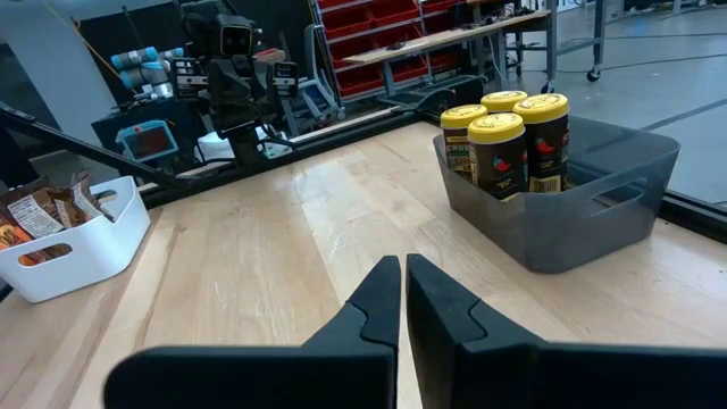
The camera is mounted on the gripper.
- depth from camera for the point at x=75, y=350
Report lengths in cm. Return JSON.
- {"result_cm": 36.2}
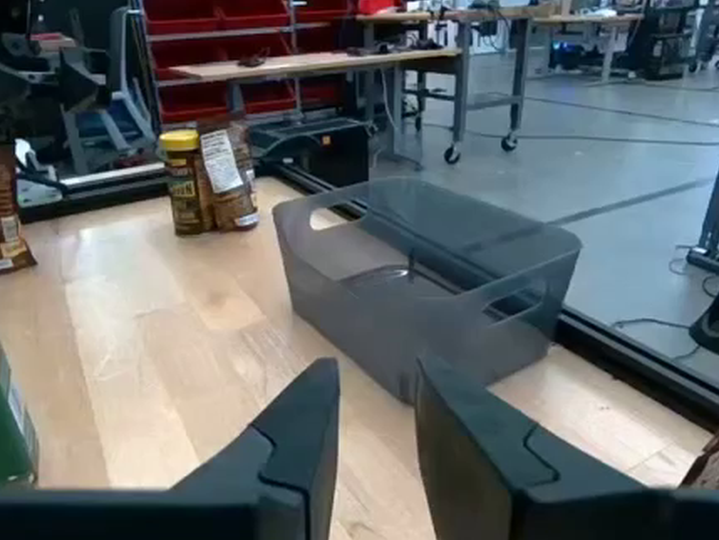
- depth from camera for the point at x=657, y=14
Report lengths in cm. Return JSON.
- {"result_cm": 537.5}
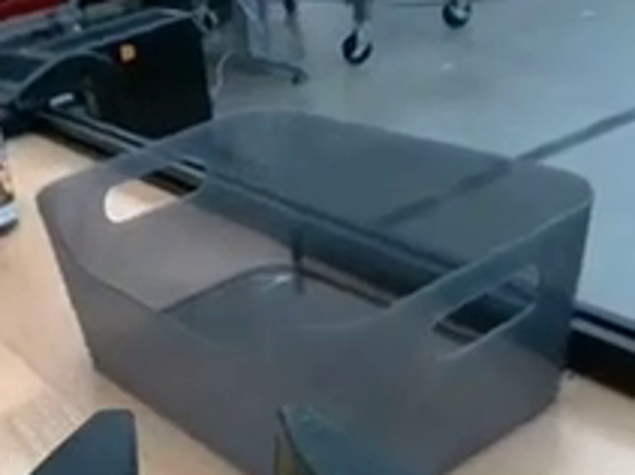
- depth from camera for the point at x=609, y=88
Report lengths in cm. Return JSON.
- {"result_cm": 331.3}
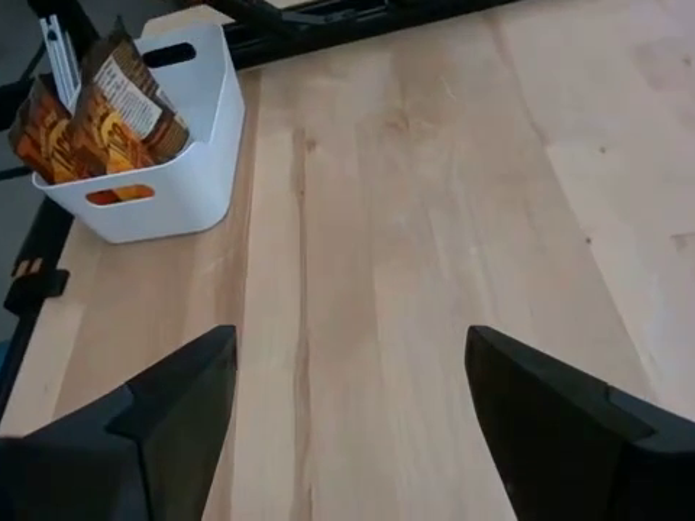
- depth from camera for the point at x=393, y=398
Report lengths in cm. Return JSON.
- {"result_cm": 28.0}
